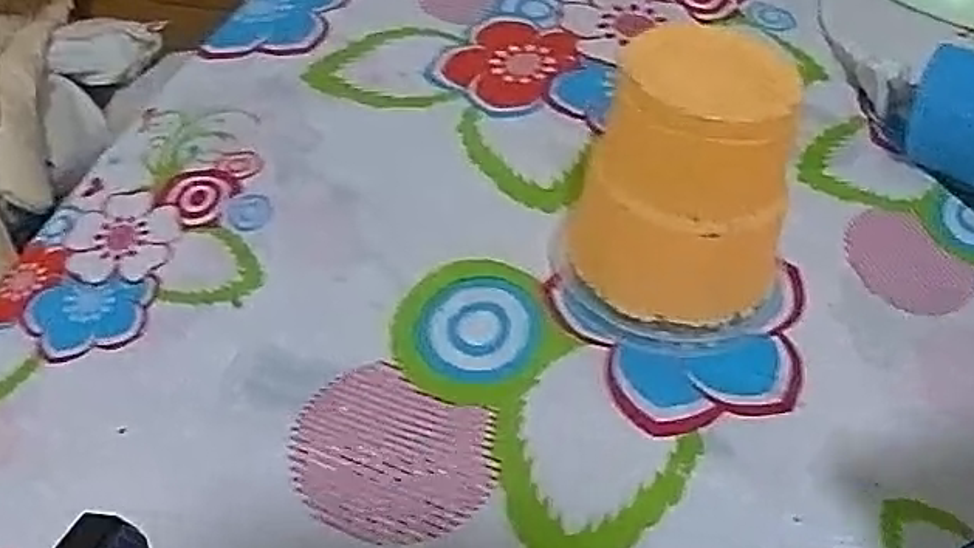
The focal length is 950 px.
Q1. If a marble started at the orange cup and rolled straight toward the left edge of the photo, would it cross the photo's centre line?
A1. Yes

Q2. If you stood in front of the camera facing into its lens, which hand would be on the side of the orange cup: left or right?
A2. Left

